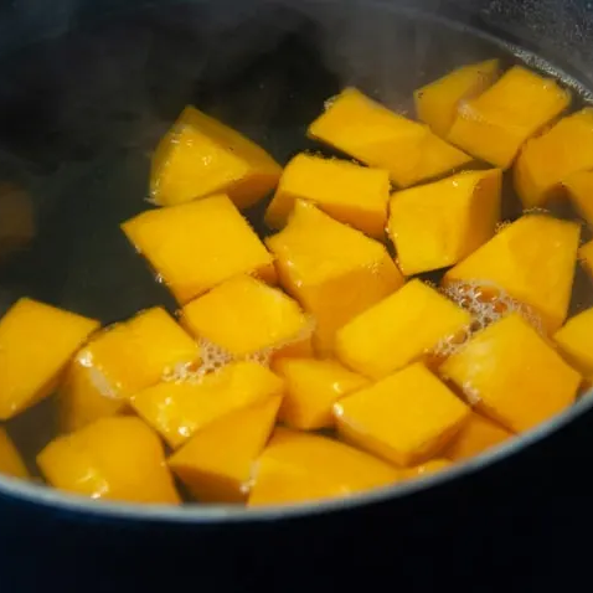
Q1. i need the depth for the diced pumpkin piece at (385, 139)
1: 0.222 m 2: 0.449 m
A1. 2

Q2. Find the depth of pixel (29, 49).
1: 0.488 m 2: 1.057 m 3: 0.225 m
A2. 1

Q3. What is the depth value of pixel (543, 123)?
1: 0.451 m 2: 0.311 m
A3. 1

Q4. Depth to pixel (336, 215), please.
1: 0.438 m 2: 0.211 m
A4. 1

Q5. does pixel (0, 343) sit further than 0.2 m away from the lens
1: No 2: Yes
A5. 2

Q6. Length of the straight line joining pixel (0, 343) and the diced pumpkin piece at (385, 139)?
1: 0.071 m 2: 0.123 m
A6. 2

